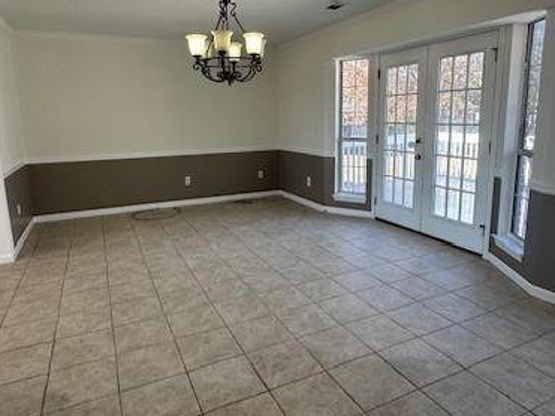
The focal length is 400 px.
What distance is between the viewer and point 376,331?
2.64m

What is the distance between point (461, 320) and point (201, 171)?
14.6 ft

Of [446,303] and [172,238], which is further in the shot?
[172,238]

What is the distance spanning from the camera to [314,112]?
18.4 feet

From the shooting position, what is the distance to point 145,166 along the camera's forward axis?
5854 mm

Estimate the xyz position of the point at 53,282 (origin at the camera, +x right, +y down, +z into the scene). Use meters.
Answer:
(-1.92, 0.62, 3.50)

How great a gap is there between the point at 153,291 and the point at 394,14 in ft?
11.7

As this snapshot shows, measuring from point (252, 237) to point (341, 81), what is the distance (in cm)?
242

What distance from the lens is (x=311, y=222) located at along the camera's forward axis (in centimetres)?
518

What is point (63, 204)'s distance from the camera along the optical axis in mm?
5487

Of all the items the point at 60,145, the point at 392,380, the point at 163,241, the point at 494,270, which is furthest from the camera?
the point at 60,145

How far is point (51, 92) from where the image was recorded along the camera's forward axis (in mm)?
5142

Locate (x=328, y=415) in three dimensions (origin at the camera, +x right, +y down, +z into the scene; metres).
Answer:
(0.24, 0.97, 1.96)

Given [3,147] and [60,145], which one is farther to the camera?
[60,145]

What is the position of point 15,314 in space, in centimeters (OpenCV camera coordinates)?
(-189, 76, 297)

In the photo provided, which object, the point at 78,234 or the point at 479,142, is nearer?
the point at 479,142

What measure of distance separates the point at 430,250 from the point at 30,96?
202 inches

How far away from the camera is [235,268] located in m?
3.71

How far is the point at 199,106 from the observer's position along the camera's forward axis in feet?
19.7

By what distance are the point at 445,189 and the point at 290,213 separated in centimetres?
218

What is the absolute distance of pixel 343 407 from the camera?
6.59 ft

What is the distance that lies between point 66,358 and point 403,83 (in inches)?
161

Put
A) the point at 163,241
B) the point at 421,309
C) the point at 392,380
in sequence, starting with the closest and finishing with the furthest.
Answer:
the point at 392,380
the point at 421,309
the point at 163,241
